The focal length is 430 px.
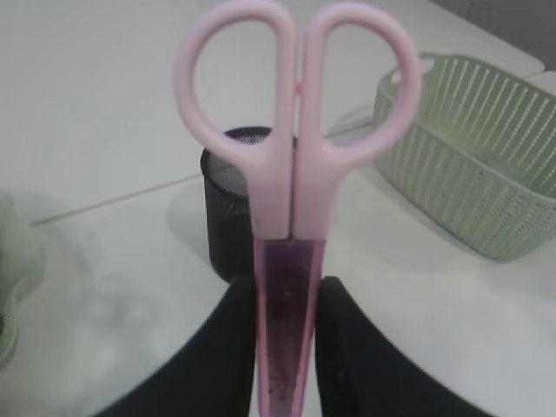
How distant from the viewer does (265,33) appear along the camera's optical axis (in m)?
0.674

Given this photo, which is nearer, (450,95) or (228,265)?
(228,265)

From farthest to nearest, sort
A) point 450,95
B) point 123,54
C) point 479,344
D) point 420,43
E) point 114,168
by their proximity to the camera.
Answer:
1. point 420,43
2. point 123,54
3. point 450,95
4. point 114,168
5. point 479,344

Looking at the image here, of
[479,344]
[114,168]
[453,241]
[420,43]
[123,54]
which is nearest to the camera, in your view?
[479,344]

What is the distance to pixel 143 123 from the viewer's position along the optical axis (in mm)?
488

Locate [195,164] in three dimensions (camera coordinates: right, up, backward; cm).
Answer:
(-8.6, 3.1, -44.5)

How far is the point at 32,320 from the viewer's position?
31.6cm

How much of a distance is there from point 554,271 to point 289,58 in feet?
1.277

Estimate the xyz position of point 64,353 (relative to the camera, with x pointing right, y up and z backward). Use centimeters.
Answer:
(-14.9, -11.1, -30.1)

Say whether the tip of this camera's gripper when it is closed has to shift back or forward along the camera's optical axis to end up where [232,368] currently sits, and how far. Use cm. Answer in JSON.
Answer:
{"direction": "back", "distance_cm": 4.5}

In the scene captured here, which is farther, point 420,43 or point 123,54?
point 420,43

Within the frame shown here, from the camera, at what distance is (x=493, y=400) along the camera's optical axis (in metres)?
0.296

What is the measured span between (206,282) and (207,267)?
0.015 meters

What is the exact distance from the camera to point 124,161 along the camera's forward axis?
17.37 inches

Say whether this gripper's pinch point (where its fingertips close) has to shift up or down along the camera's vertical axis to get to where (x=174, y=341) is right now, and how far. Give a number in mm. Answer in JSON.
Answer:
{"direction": "down", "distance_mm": 71}

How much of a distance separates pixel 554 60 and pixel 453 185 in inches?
39.06

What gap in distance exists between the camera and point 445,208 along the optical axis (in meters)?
0.385

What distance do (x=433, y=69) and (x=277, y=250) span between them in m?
0.427

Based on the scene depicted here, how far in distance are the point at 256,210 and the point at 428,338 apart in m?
0.276

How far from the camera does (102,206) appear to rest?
39.6 cm

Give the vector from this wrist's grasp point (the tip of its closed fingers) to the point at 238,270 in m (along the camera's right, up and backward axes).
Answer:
(-0.034, -0.025, -0.217)

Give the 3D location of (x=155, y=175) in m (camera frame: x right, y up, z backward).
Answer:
(-0.124, 0.019, -0.429)

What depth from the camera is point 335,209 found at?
1.362 feet

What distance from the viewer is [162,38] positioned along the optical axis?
63.7cm

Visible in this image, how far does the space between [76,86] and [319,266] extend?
0.521 meters

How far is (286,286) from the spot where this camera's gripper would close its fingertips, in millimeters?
18

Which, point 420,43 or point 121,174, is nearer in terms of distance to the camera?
point 121,174
